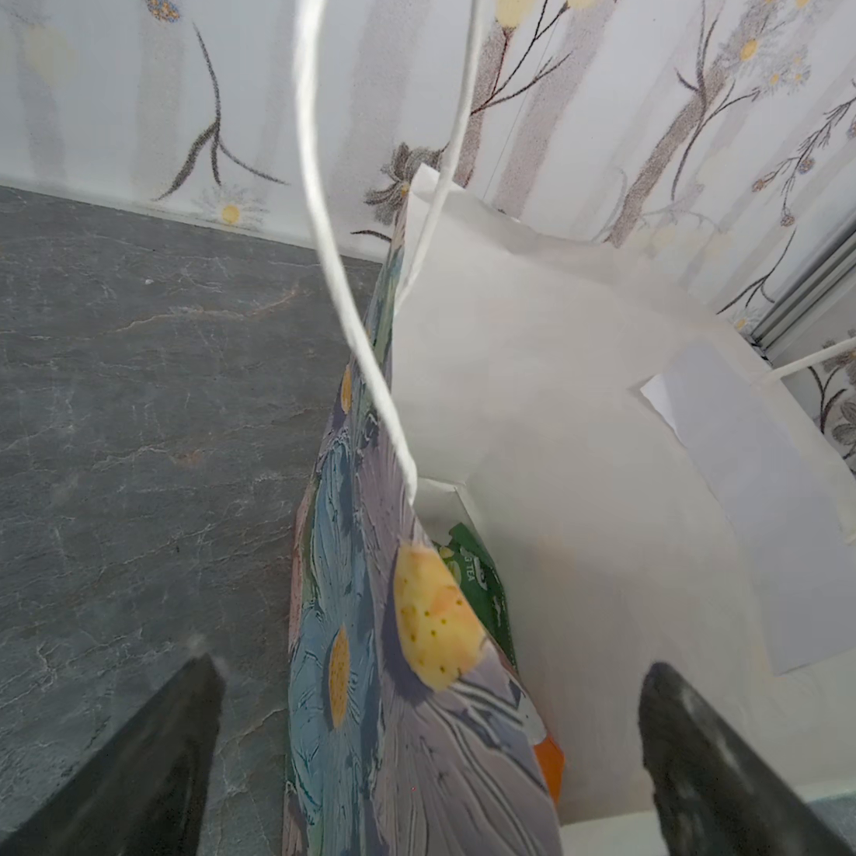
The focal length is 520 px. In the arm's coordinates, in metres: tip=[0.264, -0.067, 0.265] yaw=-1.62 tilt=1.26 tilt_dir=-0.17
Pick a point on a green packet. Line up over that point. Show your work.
Green packet: pixel (468, 561)
Going straight down, the gripper lands at: (426, 687)
Offset right in the picture ≈ 0.111 m
Offset up in the picture ≈ 0.140 m
Picture right, in the arm's axes = (cos(yaw), sin(yaw)) = (cos(-1.62), sin(-1.62)) = (-0.049, -0.999)
Picture up, in the arm's axes = (-sin(yaw), cos(yaw)) = (0.999, -0.049)
Move = offset right * picture right + offset up * picture up = 0.111 * (-0.049, -0.999) + 0.140 * (0.999, -0.049) = (0.134, -0.118) m
Target = tip + move = (0.264, -0.067) + (0.134, -0.118) = (0.398, -0.185) m
Distance to move = sqrt(0.134^2 + (-0.118)^2) = 0.179 m
Lined up already (within 0.02 m)? 0.179 >= 0.02, so no
